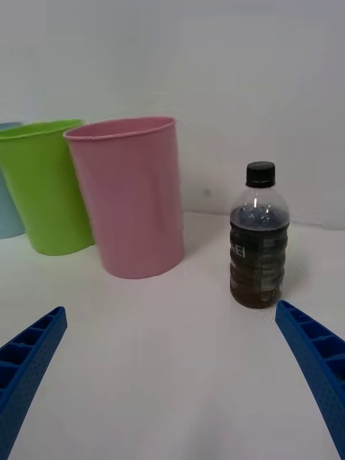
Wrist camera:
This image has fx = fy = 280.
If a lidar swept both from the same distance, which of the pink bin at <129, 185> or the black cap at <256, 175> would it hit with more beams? the pink bin
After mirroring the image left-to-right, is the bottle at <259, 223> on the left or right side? left
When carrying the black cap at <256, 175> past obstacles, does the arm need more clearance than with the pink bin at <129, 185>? no
